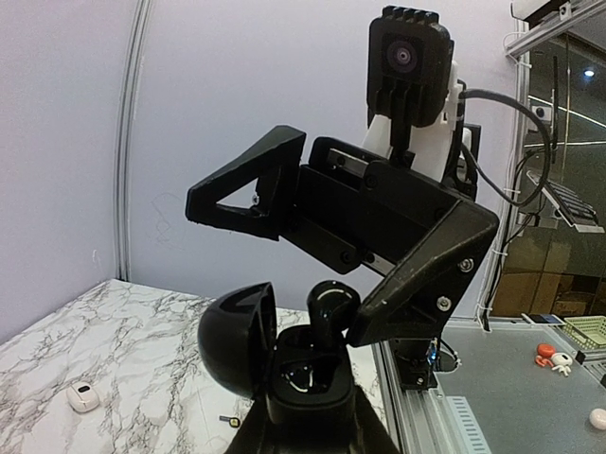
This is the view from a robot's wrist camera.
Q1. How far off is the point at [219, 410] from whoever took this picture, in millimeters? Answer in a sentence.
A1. The distance between the lens and the point at [219, 410] is 400 mm.

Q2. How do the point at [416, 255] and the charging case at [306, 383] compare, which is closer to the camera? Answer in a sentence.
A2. Of the point at [416, 255] and the charging case at [306, 383], the shallower in depth is the charging case at [306, 383].

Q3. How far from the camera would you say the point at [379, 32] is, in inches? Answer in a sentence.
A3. The point at [379, 32] lies at roughly 4.8 in from the camera.

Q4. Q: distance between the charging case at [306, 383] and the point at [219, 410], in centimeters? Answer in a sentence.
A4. The point at [219, 410] lies at a distance from the charging case at [306, 383] of about 41.7 cm.

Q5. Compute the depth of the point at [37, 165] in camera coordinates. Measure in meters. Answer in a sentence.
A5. The distance from the camera to the point at [37, 165] is 0.480 m.

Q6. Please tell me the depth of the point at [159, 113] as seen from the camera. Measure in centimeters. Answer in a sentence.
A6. The point at [159, 113] lies at roughly 74.3 cm from the camera.

